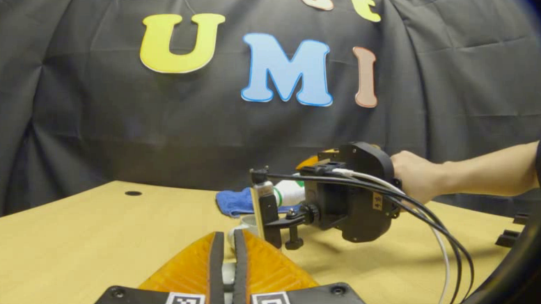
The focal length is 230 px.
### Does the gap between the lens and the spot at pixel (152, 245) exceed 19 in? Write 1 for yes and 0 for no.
0

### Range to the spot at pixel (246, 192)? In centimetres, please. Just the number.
71.6

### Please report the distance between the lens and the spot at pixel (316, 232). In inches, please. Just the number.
19.3

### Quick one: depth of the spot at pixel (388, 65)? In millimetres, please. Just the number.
974

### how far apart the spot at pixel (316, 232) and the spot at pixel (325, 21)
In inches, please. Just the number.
39.8

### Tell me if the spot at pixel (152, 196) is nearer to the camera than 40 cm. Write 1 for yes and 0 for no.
0

